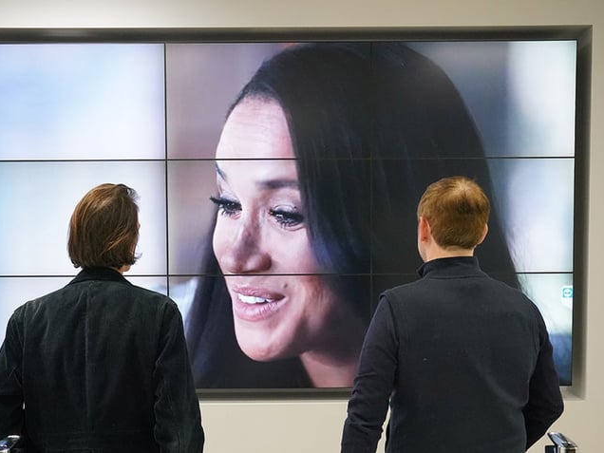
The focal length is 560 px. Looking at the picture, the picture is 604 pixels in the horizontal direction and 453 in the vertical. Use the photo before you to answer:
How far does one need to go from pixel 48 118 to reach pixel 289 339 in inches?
73.7

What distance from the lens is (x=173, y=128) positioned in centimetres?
317

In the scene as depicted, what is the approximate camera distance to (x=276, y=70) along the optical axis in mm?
3184

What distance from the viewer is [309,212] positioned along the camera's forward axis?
3.18 meters

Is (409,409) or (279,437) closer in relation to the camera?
(409,409)

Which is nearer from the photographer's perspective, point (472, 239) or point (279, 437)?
point (472, 239)

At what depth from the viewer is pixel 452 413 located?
4.83 feet

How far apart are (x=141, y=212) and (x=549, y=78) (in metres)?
2.47

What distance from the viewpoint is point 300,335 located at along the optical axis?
3210 millimetres

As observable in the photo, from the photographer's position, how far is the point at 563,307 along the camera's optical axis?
3.31 meters

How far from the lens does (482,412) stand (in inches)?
58.4

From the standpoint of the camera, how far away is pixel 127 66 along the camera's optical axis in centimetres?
314

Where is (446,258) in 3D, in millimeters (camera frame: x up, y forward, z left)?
(-88, 1540, -395)

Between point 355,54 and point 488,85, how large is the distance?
30.9 inches

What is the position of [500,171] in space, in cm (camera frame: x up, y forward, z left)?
(32, 327, -114)

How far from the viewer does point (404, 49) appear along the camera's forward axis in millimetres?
3224

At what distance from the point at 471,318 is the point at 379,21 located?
2249 millimetres

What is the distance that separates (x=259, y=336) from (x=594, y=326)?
76.1 inches

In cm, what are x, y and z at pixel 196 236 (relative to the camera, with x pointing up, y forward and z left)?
(-6, 320, 61)

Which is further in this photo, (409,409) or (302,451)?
(302,451)

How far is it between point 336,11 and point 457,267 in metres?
2.15
